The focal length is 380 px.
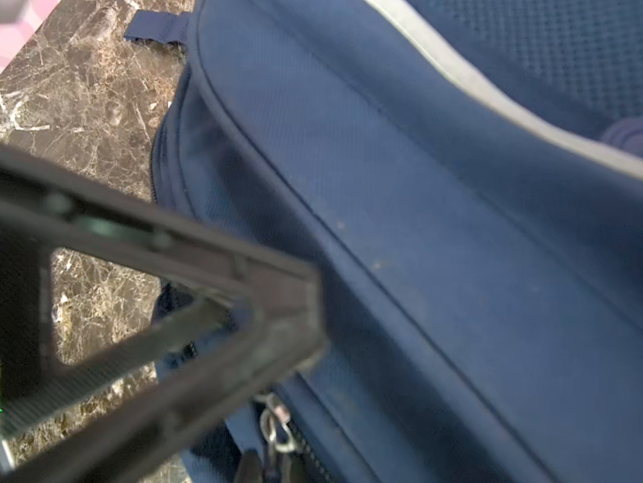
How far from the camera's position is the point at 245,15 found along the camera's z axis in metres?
0.11

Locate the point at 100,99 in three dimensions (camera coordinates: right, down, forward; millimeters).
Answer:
(-173, -104, 271)

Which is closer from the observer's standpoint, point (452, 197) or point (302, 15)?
point (452, 197)

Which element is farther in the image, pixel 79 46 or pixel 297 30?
pixel 79 46

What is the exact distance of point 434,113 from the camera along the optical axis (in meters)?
0.08

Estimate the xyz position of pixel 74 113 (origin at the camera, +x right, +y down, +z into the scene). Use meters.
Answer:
(-0.197, -0.096, 0.274)

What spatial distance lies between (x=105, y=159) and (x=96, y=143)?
0.060 ft

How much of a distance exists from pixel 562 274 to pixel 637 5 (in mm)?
52

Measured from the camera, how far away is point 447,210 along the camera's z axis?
0.265 feet

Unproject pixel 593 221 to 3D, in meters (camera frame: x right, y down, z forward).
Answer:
(0.047, -0.004, 0.075)

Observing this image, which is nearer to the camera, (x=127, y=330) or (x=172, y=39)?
(x=127, y=330)

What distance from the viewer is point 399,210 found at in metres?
0.08

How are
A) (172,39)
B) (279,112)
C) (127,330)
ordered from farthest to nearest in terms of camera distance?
(172,39) > (127,330) > (279,112)

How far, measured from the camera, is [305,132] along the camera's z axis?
9.0 cm

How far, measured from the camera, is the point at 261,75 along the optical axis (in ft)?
0.33

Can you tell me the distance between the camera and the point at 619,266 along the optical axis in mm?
75

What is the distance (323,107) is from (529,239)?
5.1 cm

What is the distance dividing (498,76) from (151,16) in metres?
0.29

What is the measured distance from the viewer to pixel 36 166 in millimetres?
44

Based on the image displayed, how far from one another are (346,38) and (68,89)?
0.970 ft

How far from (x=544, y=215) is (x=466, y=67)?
0.03 m

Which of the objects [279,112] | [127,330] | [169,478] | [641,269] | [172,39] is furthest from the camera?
[172,39]

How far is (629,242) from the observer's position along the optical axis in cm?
7.3
